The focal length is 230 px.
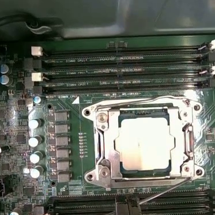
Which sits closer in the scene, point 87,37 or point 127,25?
point 127,25

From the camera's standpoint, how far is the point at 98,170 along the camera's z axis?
191 mm

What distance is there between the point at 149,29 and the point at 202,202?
15.2cm

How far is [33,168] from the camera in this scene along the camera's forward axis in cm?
19.5

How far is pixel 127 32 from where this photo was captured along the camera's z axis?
0.191 meters

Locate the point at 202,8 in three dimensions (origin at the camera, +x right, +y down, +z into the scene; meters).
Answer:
(0.063, -0.066, 0.151)

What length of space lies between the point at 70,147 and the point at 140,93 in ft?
0.247

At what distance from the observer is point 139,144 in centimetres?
18.8

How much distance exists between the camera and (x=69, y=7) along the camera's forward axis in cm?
14.9

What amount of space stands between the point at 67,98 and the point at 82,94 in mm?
13

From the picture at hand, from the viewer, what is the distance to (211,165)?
0.641ft

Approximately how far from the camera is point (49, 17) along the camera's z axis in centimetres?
16.4

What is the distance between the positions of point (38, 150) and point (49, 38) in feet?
0.315

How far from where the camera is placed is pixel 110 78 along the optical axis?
193mm

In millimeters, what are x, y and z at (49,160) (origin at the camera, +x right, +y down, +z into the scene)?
(-50, 46, 195)

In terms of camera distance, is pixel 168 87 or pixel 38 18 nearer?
pixel 38 18

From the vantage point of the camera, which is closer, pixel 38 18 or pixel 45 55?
pixel 38 18
